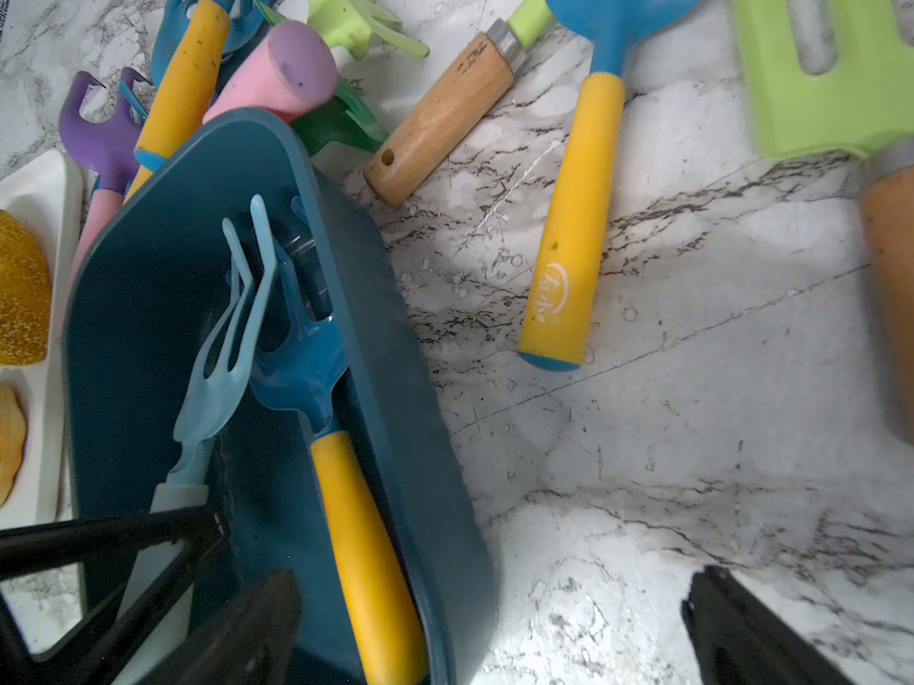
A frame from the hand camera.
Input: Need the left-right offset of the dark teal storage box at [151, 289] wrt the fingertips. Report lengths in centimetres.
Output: Left 18.5 centimetres
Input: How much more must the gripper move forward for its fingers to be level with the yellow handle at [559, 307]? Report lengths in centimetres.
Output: 7.9 centimetres
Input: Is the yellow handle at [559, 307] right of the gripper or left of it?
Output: Right
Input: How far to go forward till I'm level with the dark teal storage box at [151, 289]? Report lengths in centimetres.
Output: 15.1 centimetres
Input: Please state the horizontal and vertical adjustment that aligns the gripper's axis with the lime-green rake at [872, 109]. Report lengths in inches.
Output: Right 4.9 inches, up 3.8 inches
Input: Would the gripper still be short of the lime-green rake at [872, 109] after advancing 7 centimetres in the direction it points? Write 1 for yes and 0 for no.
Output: 1
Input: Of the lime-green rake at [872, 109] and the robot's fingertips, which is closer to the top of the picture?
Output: The lime-green rake at [872, 109]
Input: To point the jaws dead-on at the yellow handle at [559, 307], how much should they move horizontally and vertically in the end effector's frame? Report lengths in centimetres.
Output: Right 2.3 centimetres, up 3.7 centimetres
